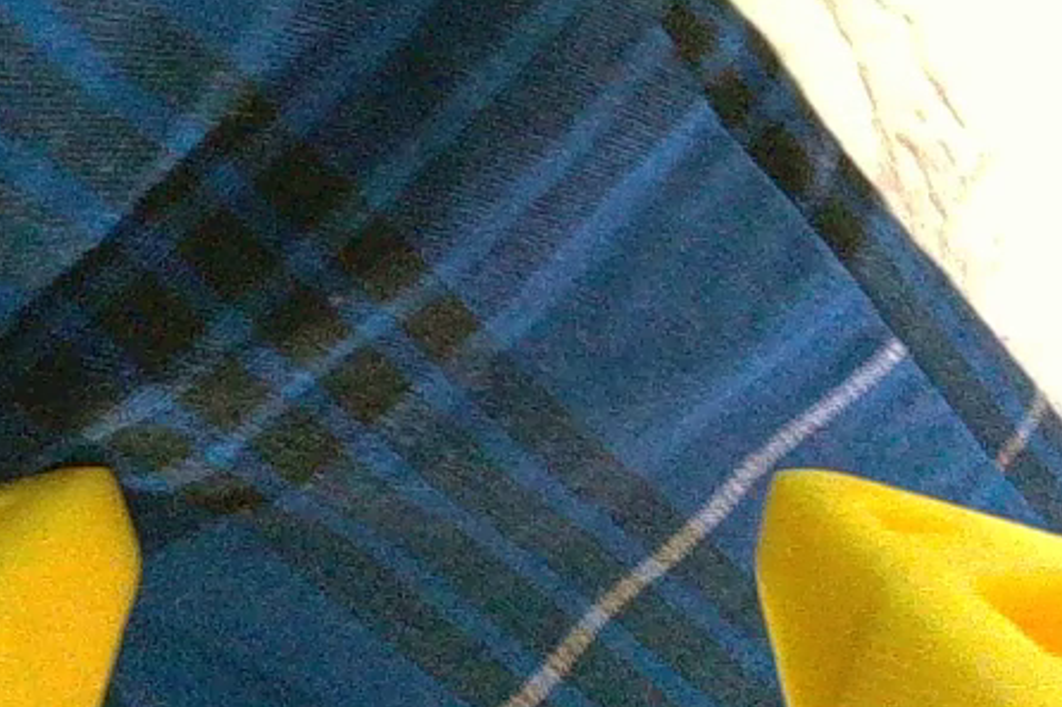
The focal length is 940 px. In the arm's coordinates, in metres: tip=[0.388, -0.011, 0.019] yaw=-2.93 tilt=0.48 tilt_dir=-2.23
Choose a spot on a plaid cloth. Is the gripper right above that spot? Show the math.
Plaid cloth: pixel (198, 96)
Where the gripper would land: (416, 489)
Gap right in the picture ≈ -0.021 m
Gap up in the picture ≈ 0.043 m
Picture right, in the arm's axes = (cos(yaw), sin(yaw)) = (cos(-2.93), sin(-2.93)) = (-0.978, -0.210)
Picture up, in the arm's axes = (-sin(yaw), cos(yaw)) = (0.210, -0.978)
Move = gap right × picture right + gap up × picture up = -0.021 × (-0.978, -0.210) + 0.043 × (0.210, -0.978) = (0.030, -0.038) m
New position = tip + move = (0.388, -0.011) + (0.030, -0.038) = (0.418, -0.049) m
Length of the move = √(0.030² + (-0.038)²) = 0.048 m
Lined up (within 0.02 m)? 0.048 ≥ 0.02, so no
